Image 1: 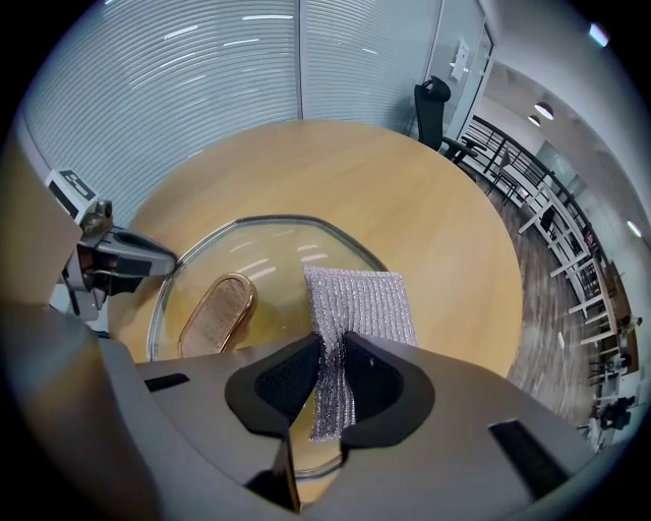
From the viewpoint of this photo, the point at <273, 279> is 0.167 m away.
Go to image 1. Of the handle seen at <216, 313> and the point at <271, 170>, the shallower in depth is the handle seen at <216, 313>.
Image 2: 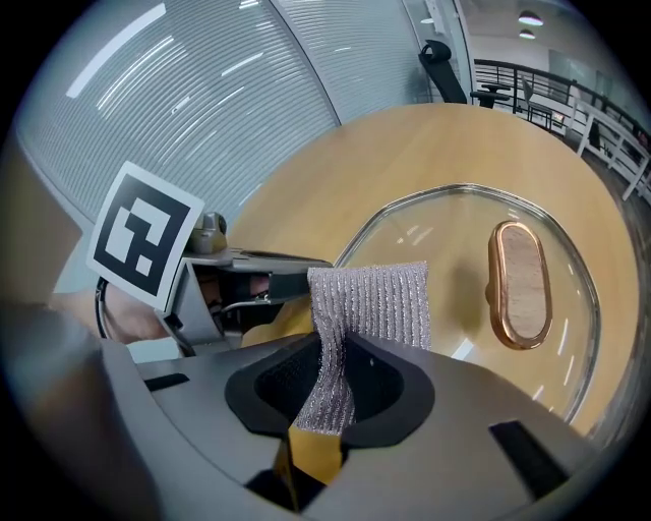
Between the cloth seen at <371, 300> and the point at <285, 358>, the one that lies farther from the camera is the cloth seen at <371, 300>.
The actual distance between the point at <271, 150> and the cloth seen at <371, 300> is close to 0.702 m.
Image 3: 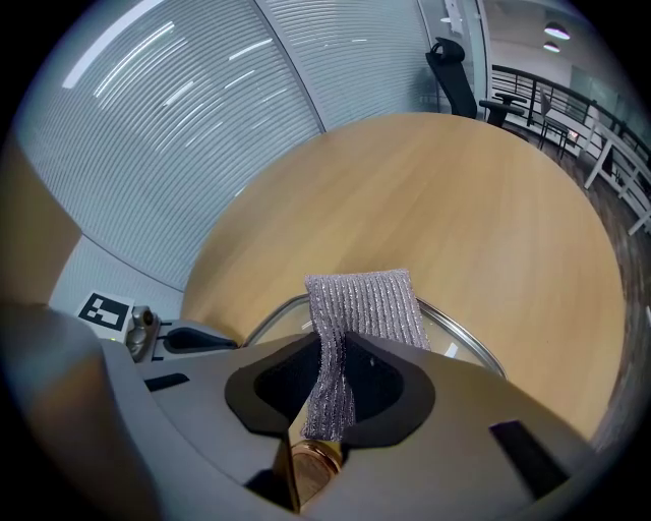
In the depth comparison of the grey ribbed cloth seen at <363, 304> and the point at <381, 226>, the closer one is the grey ribbed cloth seen at <363, 304>.
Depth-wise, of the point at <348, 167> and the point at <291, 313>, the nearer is the point at <291, 313>.
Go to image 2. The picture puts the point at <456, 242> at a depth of 0.137 m.
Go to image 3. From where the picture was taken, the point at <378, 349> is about 0.061 m away.
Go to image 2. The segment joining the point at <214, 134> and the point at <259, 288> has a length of 0.639 m.
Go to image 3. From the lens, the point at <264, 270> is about 0.240 m away.
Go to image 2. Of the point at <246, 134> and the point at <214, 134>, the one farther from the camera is the point at <246, 134>.
